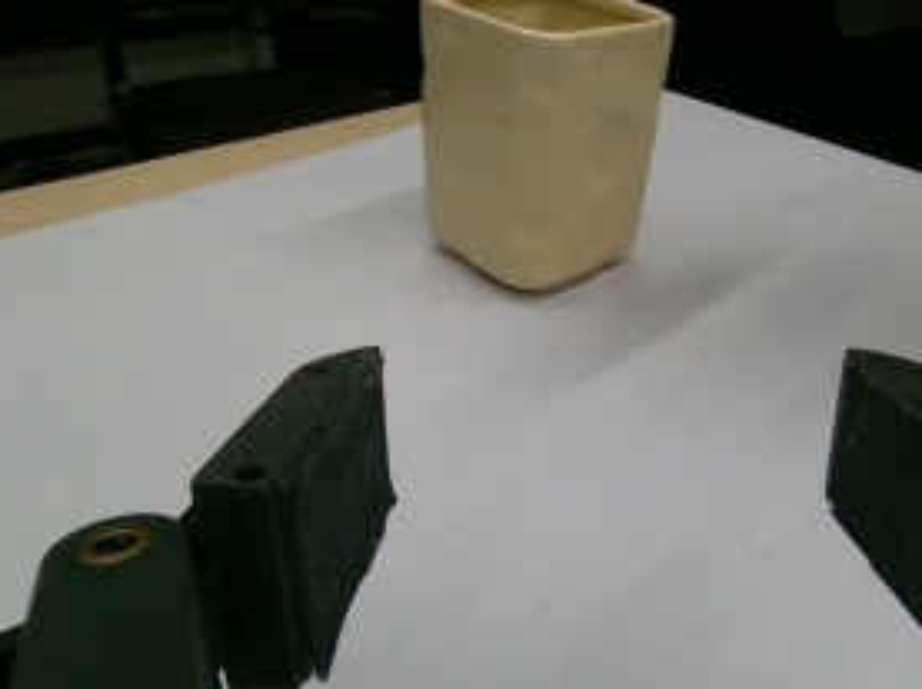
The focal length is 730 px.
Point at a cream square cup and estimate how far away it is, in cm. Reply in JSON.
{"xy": [544, 68], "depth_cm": 25.4}
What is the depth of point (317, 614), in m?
0.077
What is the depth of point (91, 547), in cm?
6.9
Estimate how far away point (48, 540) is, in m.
0.200
